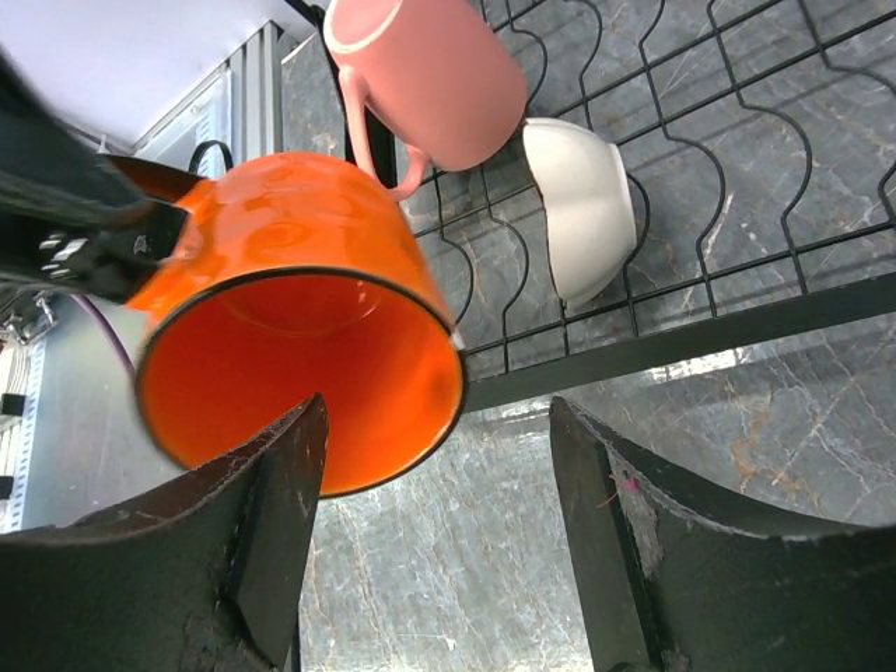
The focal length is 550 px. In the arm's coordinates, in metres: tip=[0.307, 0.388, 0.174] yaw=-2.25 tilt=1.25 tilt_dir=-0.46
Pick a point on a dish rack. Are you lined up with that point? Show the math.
Dish rack: pixel (748, 112)
Going straight down, the gripper lands at: (469, 422)
Offset right in the image ≈ 0.090 m
Offset up in the image ≈ 0.169 m
Image right, in the arm's axes = (cos(yaw), sin(yaw)) = (cos(-2.25), sin(-2.25)) = (-0.628, -0.778)
Image up, in the arm's axes = (-sin(yaw), cos(yaw)) = (0.778, -0.628)
Move = offset right × image right + offset up × image up = 0.090 × (-0.628, -0.778) + 0.169 × (0.778, -0.628) = (0.075, -0.176) m
New position = tip + move = (0.307, 0.388) + (0.075, -0.176) = (0.382, 0.212) m
Length of the move = √(0.075² + (-0.176)²) = 0.191 m
Lined up (within 0.02 m)? 0.191 ≥ 0.02, so no
